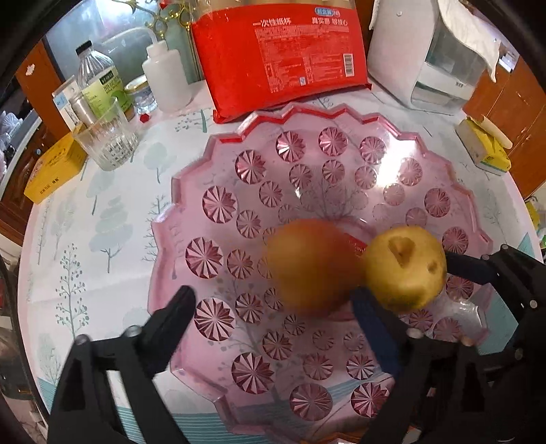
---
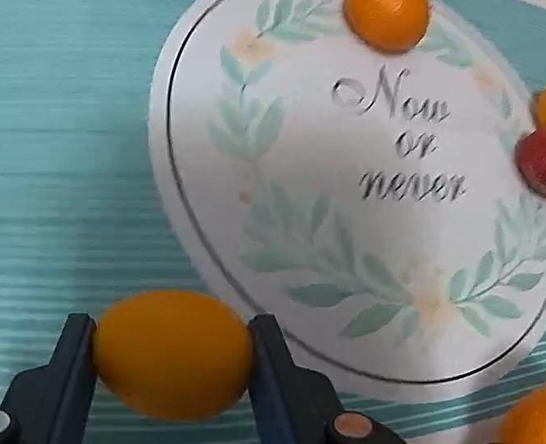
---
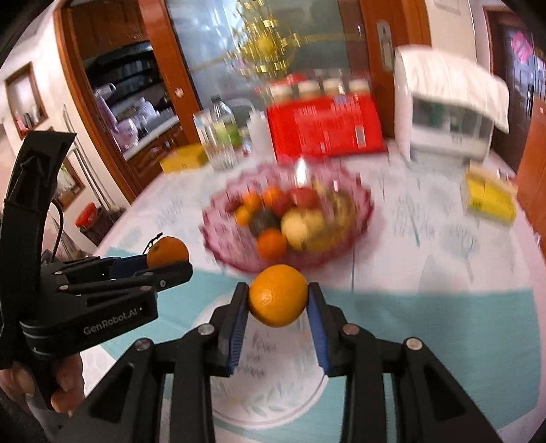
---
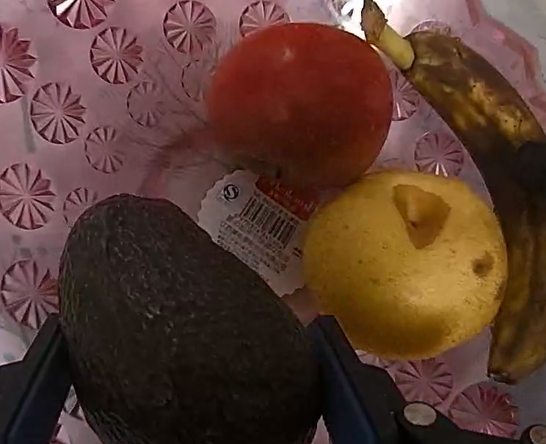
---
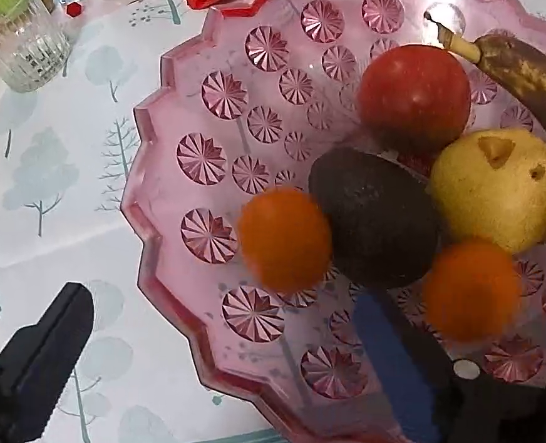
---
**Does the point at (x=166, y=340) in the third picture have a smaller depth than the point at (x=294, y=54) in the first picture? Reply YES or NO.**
NO

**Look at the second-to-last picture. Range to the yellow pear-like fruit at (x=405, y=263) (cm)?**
13.0 cm

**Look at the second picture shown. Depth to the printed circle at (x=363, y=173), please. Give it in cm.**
19.0 cm

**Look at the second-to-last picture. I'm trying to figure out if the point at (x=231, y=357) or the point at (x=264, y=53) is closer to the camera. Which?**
the point at (x=231, y=357)

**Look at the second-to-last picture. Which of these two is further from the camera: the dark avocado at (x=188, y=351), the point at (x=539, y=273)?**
the point at (x=539, y=273)

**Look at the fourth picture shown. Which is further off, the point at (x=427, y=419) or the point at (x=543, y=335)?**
the point at (x=543, y=335)

